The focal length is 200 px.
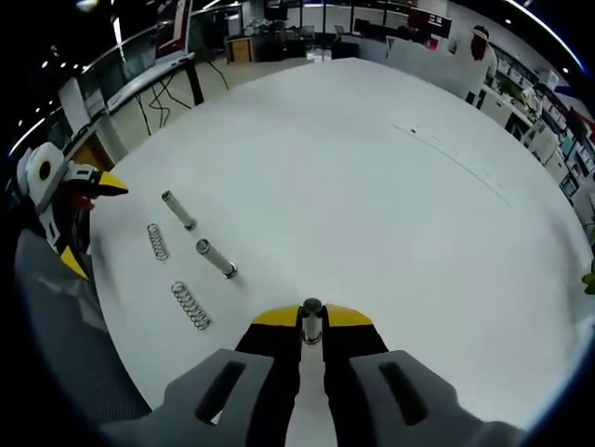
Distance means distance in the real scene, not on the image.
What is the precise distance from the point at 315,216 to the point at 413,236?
11.2cm

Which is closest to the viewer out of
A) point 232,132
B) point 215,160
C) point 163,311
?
point 163,311

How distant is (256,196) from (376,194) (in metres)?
0.14

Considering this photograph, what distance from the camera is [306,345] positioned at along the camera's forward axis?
0.14 metres

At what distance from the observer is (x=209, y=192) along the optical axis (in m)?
0.24

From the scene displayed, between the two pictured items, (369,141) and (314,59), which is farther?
(314,59)

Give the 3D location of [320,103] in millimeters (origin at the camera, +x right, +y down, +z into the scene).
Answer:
(33, -254, 371)

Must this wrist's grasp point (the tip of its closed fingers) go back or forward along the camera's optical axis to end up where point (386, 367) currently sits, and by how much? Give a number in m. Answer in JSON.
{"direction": "back", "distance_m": 0.077}

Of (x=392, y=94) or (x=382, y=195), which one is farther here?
(x=392, y=94)

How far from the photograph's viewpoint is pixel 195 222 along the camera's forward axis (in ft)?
0.69

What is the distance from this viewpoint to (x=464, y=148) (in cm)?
30.3

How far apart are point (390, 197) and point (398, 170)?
5.9cm

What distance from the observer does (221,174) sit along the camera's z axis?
254 millimetres

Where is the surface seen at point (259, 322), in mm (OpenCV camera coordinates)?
(-22, 49, 85)

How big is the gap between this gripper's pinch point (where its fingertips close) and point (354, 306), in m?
0.05

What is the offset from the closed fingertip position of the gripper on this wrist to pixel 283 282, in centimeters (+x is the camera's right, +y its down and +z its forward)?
(-2.4, -0.7, 4.7)

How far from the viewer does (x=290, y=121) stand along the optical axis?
1.076 feet

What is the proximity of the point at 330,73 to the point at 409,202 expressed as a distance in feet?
1.87

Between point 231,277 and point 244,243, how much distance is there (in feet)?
0.13

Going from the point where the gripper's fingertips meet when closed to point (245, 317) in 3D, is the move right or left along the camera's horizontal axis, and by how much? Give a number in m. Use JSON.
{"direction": "left", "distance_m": 0.056}

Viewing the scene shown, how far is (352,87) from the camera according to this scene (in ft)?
1.46

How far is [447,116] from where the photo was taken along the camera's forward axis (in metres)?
0.39

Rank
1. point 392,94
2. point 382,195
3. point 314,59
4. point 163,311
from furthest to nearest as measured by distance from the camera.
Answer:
point 314,59 > point 392,94 > point 382,195 > point 163,311

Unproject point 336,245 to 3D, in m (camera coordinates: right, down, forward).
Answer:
(0.031, 0.023, 0.192)

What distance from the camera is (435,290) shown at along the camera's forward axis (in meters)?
0.16

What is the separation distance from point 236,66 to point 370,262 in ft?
17.07

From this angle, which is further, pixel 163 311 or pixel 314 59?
pixel 314 59
